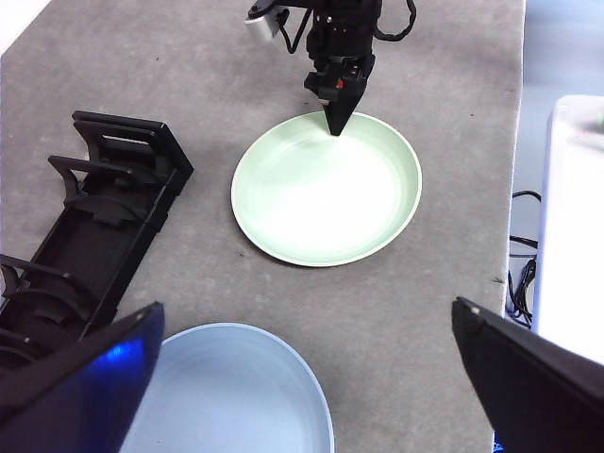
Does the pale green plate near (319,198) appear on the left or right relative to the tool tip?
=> right
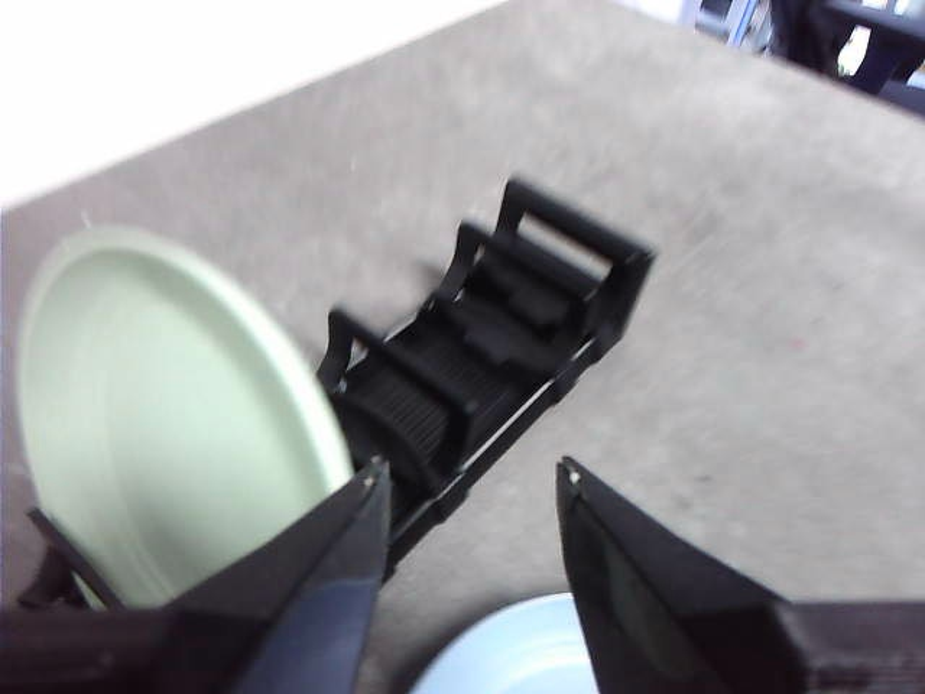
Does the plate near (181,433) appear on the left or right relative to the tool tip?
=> left
